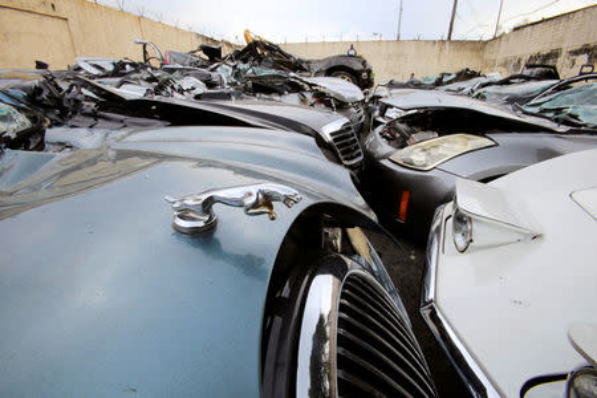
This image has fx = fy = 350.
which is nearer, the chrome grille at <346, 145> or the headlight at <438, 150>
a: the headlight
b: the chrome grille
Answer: a
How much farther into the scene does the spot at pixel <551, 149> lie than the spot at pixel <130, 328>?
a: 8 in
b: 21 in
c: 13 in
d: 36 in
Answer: d
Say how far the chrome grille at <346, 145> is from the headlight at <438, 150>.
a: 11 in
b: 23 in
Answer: b
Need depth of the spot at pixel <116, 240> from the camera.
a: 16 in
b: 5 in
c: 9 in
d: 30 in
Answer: d
